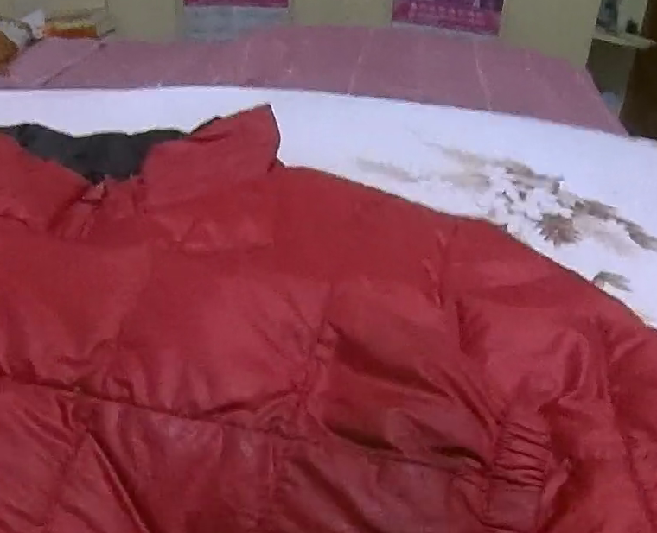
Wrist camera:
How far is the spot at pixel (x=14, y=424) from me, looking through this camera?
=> It's about 0.146 metres away.
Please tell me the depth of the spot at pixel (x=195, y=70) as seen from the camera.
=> About 1.460 metres.
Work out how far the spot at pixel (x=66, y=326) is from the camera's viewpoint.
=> Close to 0.177 metres.
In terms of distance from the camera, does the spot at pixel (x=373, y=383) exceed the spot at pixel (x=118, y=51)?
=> No.
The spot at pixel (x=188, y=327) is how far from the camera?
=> Looks like 0.181 metres.
